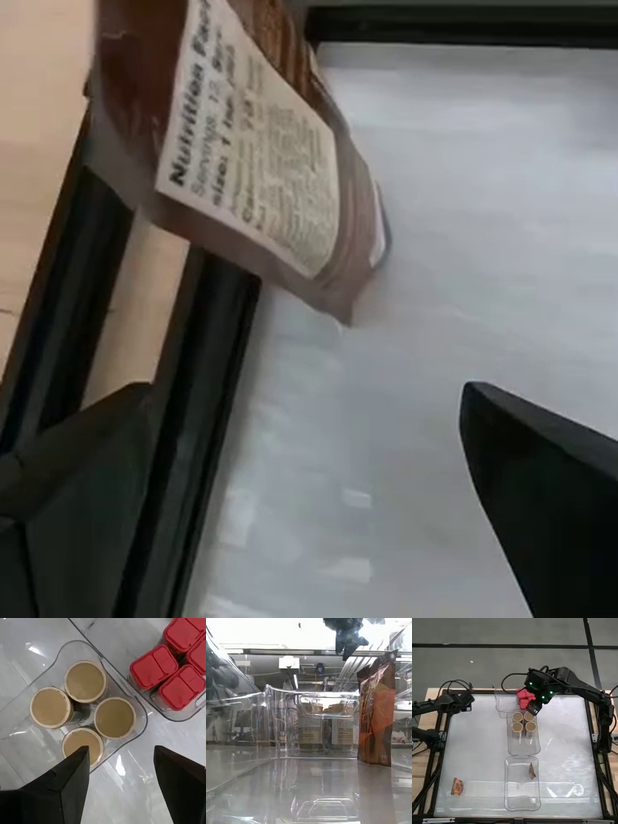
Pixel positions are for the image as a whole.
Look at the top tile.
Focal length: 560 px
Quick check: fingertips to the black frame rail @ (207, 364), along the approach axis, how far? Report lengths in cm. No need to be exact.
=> approx. 7 centimetres
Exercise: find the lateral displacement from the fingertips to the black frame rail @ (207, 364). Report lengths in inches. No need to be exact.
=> 1 inch left
